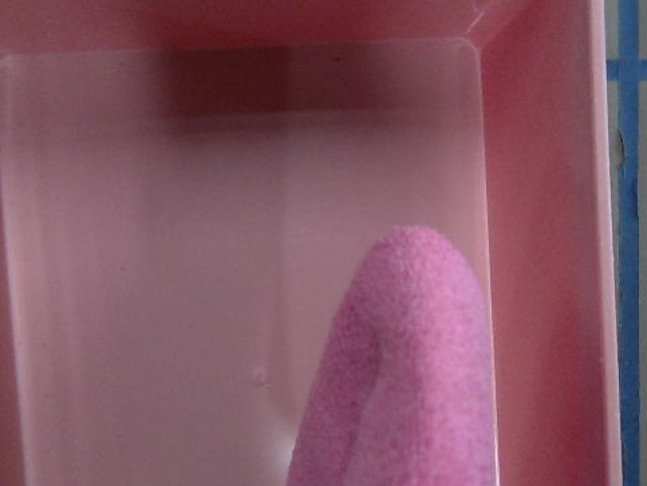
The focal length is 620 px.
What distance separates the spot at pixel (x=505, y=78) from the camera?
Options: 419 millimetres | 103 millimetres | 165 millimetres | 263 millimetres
263 millimetres
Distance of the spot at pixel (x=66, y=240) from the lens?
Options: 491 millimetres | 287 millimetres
287 millimetres
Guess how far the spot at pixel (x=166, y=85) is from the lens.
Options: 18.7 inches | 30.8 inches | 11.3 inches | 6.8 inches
11.3 inches
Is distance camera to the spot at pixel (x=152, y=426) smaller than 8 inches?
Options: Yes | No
No
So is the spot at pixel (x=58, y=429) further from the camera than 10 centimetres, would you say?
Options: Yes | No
Yes
